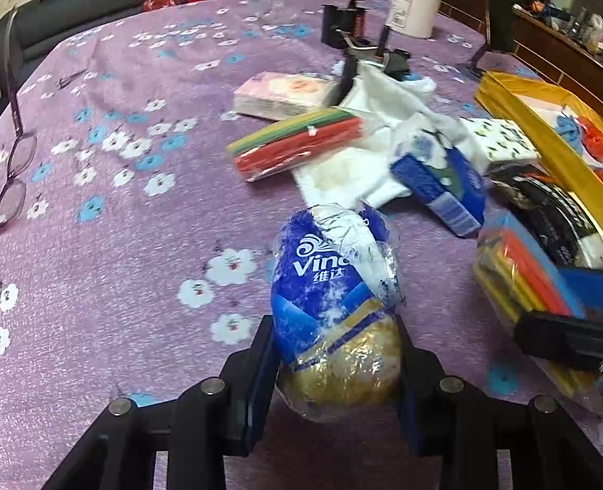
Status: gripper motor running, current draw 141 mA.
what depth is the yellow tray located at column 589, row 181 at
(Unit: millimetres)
196 millimetres
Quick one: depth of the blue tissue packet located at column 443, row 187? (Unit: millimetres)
169 millimetres
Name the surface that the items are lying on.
A purple floral tablecloth
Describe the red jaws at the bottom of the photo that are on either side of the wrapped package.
The jaws on either side of the package are black, not red.
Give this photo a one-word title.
Grasp
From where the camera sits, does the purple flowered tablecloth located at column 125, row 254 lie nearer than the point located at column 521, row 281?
No
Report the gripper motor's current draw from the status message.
The gripper motor is drawing 141 mA.
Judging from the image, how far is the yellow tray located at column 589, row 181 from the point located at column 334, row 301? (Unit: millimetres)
273 millimetres
